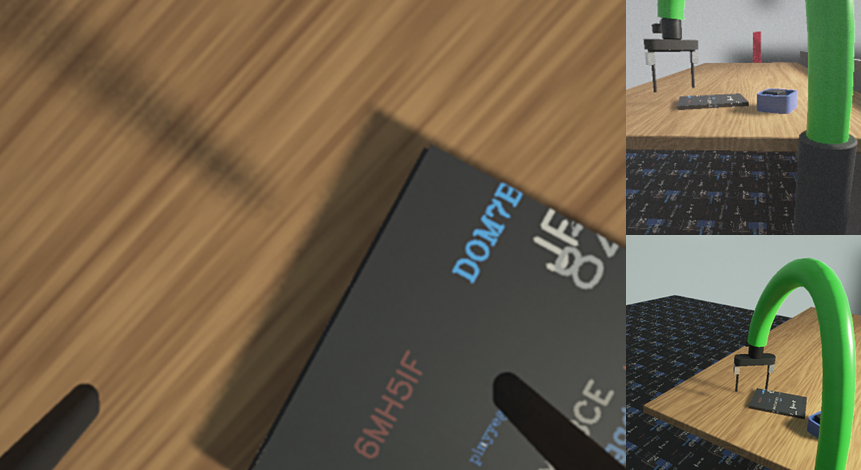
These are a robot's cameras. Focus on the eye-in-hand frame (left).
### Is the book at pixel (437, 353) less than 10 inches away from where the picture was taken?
yes

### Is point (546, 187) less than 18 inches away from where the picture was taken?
yes

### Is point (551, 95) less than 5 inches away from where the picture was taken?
no

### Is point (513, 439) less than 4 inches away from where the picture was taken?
no

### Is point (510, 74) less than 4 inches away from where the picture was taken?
no

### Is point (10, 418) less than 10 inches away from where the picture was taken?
yes

